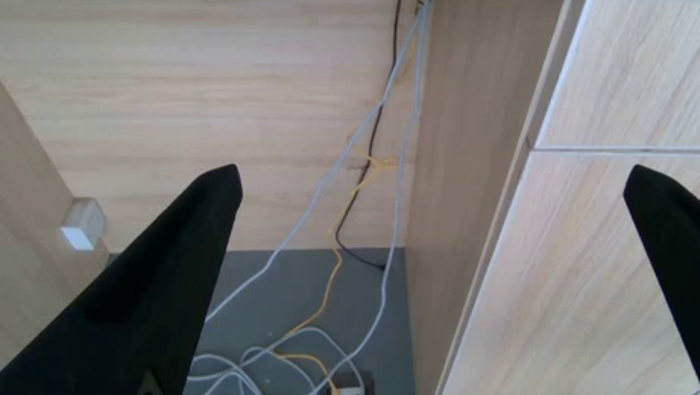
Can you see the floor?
yes
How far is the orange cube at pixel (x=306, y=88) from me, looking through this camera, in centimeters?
I can't tell, because I don't see any orange cube.
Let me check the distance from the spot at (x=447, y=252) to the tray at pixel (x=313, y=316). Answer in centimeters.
I can't see the tray here.
